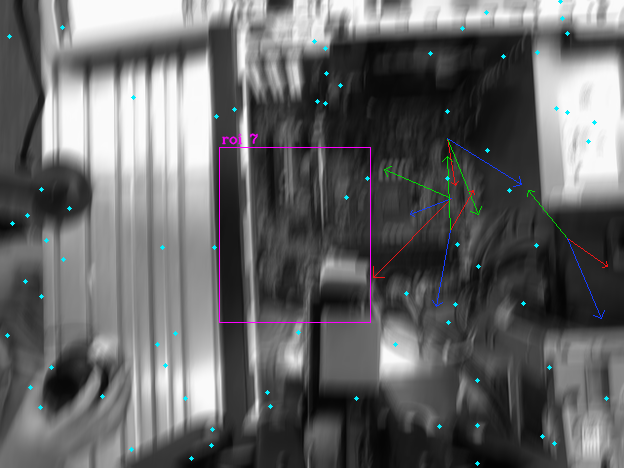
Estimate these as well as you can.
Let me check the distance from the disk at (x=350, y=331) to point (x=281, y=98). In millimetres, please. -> 386 millimeters.
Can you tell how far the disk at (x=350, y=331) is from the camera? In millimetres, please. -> 121 millimeters.
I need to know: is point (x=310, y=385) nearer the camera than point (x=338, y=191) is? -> Yep.
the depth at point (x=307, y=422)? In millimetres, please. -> 129 millimeters.
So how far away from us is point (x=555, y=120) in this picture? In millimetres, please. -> 305 millimeters.
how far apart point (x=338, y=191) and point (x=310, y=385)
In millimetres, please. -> 336 millimeters.
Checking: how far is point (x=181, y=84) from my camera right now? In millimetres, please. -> 476 millimeters.
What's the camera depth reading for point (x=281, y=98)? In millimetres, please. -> 452 millimeters.
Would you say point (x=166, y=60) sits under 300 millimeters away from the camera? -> Nope.
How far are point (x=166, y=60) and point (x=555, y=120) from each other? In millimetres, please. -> 433 millimeters.
